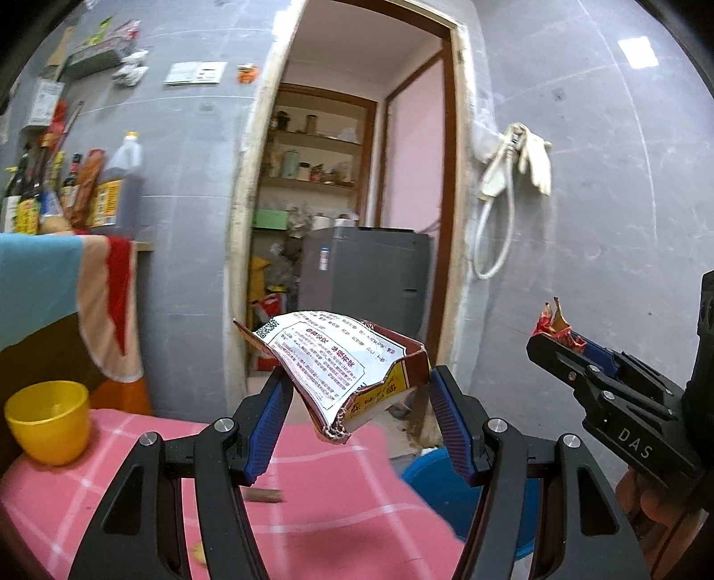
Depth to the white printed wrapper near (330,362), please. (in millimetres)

approx. 103 mm

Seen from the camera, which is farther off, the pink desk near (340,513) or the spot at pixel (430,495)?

the spot at pixel (430,495)

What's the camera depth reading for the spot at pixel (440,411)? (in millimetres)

approx. 95 mm

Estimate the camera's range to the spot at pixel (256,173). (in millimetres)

approx. 633 mm

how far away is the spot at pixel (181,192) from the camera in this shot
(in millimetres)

approx. 537 mm

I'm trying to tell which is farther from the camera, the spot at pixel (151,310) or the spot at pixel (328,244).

the spot at pixel (328,244)

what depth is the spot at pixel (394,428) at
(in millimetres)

approx. 1144 mm

